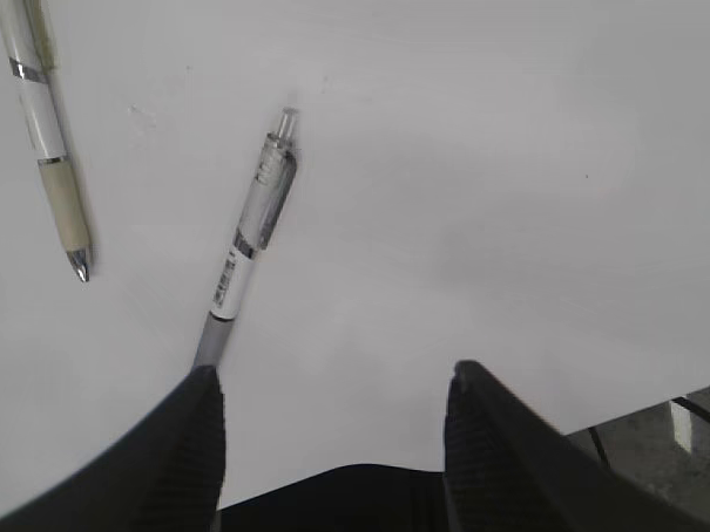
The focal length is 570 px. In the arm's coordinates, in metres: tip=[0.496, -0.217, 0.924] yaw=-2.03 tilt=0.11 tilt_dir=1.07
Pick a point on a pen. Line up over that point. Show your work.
Pen: pixel (278, 164)
Where the gripper would land: (359, 189)
Gap right in the image ≈ -0.032 m
Gap up in the image ≈ 0.012 m
Image right, in the arm's axes = (cos(yaw), sin(yaw)) = (cos(-2.03), sin(-2.03)) = (-0.443, -0.896)
Image up, in the arm's axes = (-sin(yaw), cos(yaw)) = (0.896, -0.443)
Move = gap right · image right + gap up · image up = -0.032 · (-0.443, -0.896) + 0.012 · (0.896, -0.443) = (0.025, 0.023) m
Target = tip + move = (0.496, -0.217) + (0.025, 0.023) = (0.521, -0.194) m
Length of the move = √(0.025² + 0.023²) = 0.034 m
Lined up already (within 0.02 m)? 0.034 ≥ 0.02, so no
